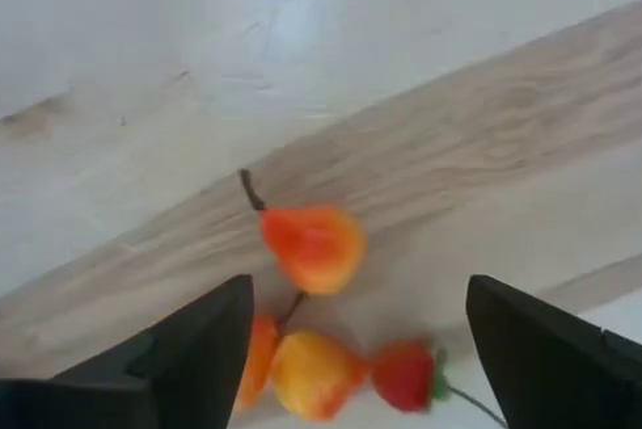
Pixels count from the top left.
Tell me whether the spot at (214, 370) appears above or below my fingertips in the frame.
The spot at (214, 370) appears below the fingertips in the frame.
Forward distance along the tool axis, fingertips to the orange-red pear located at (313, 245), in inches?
Close to 1.2in.
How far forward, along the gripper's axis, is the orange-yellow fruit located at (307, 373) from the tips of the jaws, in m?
Around 0.020m forward.
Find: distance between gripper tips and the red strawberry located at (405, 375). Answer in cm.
Around 5.8cm to the red strawberry located at (405, 375).
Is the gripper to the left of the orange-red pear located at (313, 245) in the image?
No
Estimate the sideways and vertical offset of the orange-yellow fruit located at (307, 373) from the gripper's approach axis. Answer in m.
You'd move 0.018m left and 0.042m down.
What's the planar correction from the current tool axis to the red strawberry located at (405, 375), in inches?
Go 0.7in right and 1.9in down.
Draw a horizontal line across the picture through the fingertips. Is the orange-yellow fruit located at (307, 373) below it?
Yes.
